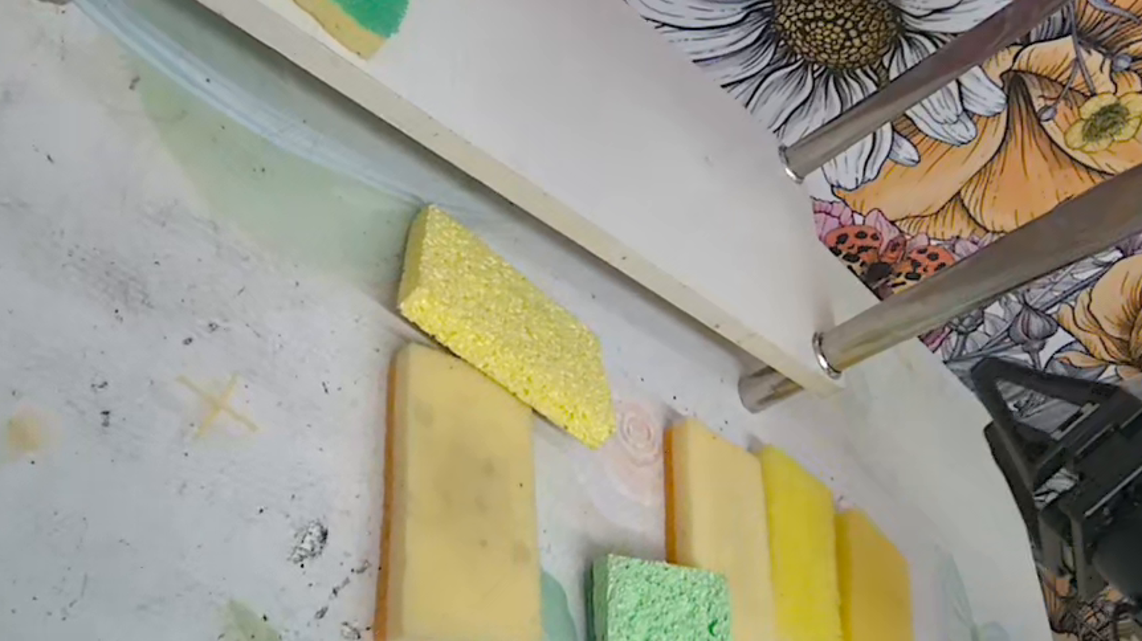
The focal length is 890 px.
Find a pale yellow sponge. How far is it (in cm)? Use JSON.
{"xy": [470, 302], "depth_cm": 40.8}
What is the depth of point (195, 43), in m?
0.398
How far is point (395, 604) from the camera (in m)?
0.335
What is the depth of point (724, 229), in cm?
55.4
